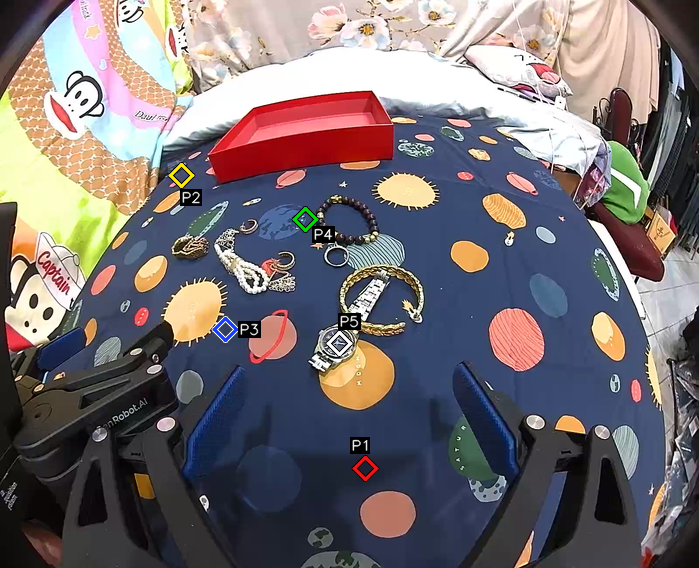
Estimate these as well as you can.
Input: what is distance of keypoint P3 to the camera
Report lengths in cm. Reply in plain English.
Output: Looking through the camera, keypoint P3 is about 18.6 centimeters away.
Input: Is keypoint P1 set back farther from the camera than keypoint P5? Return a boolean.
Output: false
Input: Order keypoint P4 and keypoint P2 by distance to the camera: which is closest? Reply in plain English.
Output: Between keypoint P4 and keypoint P2, the one more in the foreground is keypoint P4.
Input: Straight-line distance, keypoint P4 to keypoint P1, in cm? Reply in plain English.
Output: distance from keypoint P4 to keypoint P1 is roughly 21.5 centimeters
